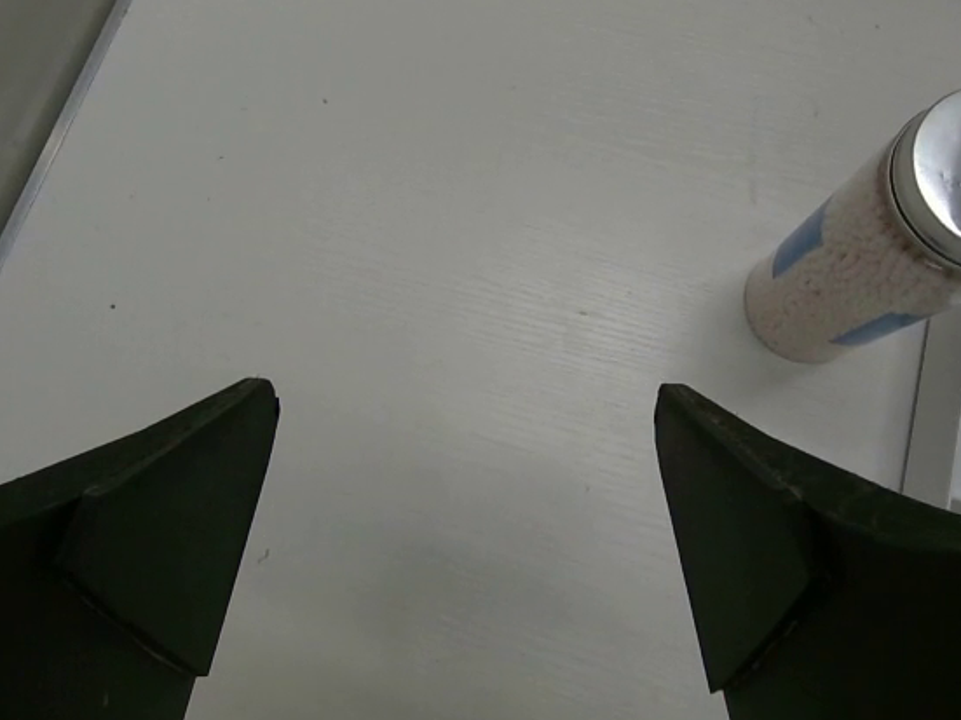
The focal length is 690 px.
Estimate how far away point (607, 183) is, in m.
0.362
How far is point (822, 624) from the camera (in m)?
0.076
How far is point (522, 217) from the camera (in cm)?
36.0
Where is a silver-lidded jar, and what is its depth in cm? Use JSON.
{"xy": [946, 217], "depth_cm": 19.7}
